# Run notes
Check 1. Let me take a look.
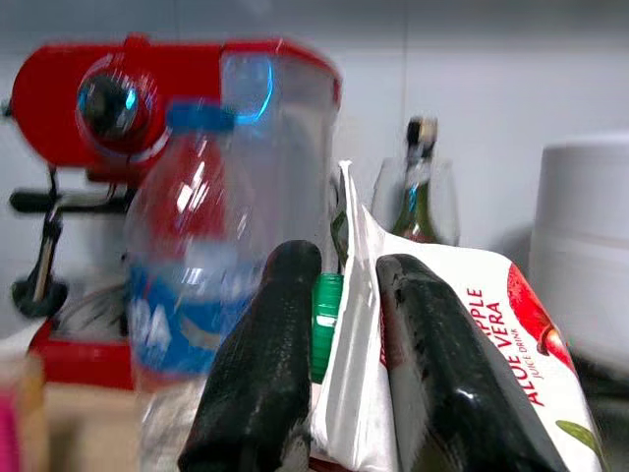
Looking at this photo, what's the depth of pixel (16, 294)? 37.0 cm.
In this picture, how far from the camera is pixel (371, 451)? 7.1 cm.
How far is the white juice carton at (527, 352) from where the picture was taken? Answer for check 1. 11.6 cm.
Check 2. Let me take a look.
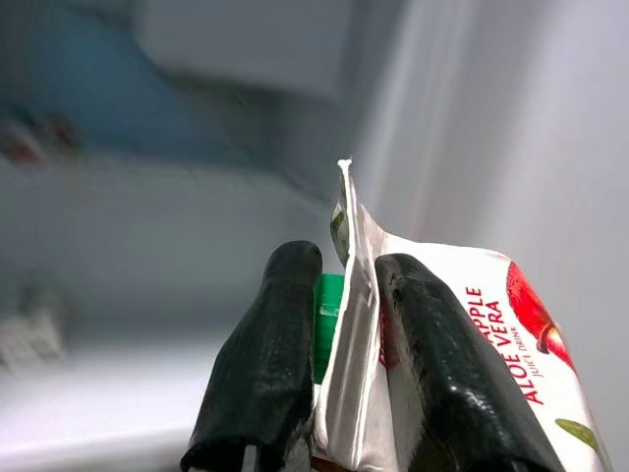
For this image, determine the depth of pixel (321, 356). 8.1 cm.
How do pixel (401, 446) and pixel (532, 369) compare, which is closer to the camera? Pixel (401, 446).
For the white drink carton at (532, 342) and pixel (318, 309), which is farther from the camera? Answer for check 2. The white drink carton at (532, 342).
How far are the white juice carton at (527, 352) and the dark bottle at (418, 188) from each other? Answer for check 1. 30.1 cm.
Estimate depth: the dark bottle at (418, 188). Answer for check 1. 40.4 cm.
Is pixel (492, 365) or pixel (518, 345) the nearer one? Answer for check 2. Pixel (492, 365).
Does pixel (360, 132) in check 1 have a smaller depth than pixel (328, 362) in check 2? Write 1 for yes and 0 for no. 0
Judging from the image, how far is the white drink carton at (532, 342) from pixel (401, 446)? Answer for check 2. 6.5 cm.
